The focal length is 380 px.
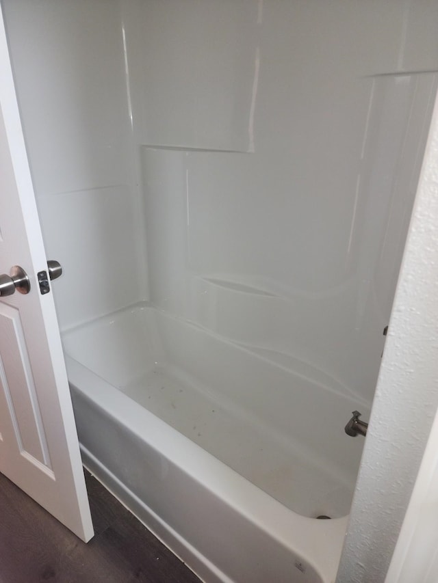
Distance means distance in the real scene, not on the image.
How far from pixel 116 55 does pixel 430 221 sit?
1697 mm

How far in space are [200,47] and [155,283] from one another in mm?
1099

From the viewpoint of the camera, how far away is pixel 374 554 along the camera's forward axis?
54 centimetres

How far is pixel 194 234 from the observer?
178 centimetres

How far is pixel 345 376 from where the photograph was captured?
57.2 inches

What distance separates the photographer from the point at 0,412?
127 cm

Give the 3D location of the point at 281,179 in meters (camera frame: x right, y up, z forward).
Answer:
(0.24, 0.43, 1.43)

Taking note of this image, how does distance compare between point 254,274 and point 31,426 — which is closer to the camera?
point 31,426

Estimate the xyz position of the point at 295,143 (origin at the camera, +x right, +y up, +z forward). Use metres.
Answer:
(0.28, 0.54, 1.36)

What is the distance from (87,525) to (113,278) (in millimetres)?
1076

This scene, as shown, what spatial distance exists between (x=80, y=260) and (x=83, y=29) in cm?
93

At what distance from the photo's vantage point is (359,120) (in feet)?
3.96

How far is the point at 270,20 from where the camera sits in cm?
128

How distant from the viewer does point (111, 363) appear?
1843 mm

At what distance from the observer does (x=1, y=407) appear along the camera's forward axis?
1.25 m

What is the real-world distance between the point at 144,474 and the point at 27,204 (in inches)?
34.9

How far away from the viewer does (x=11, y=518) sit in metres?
1.35

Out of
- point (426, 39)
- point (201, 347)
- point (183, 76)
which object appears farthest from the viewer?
point (201, 347)

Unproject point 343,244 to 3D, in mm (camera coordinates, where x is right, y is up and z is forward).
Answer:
(446, 168, 1343)

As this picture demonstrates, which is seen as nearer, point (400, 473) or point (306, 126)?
point (400, 473)

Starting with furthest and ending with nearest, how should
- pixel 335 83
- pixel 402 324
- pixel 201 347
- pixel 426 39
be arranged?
1. pixel 201 347
2. pixel 335 83
3. pixel 426 39
4. pixel 402 324

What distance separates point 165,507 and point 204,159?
133 centimetres

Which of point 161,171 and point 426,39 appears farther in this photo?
point 161,171
